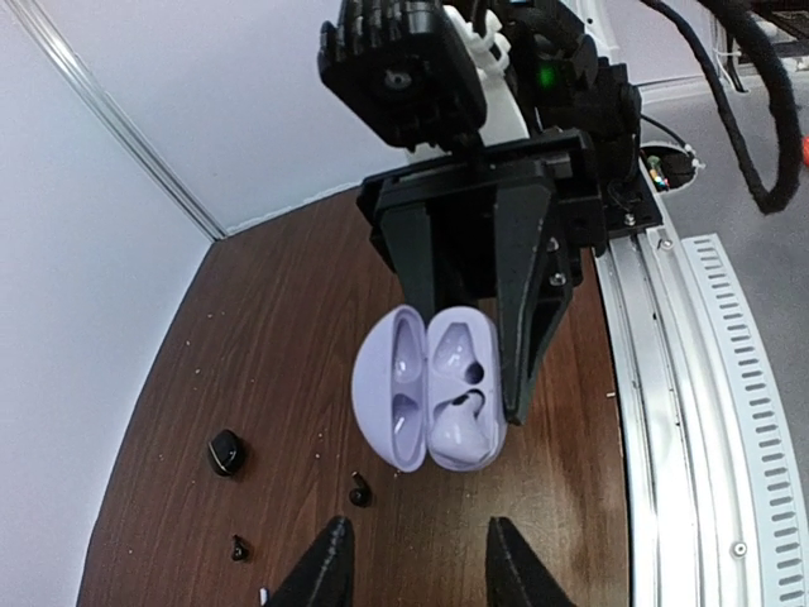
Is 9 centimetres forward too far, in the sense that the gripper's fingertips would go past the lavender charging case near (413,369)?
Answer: yes
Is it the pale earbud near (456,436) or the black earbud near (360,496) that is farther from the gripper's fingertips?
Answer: the black earbud
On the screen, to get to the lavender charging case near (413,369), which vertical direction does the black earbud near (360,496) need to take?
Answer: up
